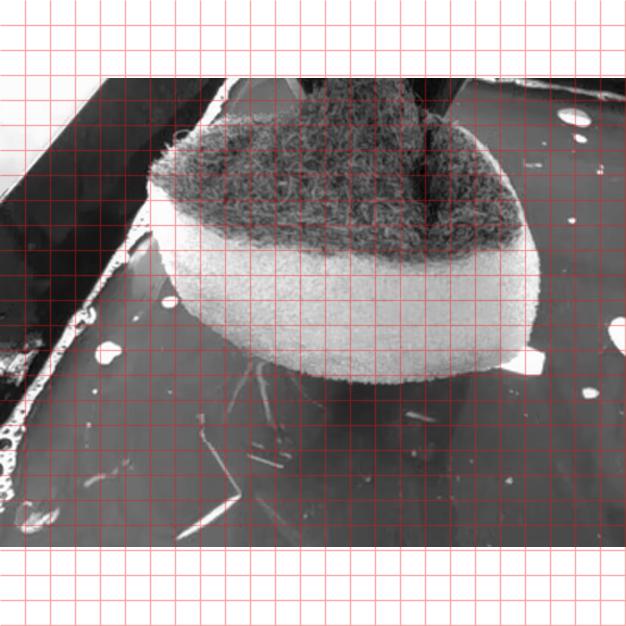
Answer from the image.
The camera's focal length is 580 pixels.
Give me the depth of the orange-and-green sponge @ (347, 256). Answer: 0.065 m
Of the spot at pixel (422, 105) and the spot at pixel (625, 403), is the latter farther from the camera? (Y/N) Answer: Y
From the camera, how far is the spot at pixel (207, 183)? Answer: 0.073 m
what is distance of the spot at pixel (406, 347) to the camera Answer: 0.071 m
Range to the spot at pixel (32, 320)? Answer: 0.139 m
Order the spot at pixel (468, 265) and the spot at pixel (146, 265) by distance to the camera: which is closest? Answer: The spot at pixel (468, 265)
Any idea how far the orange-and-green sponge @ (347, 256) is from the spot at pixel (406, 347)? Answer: 0.014 m
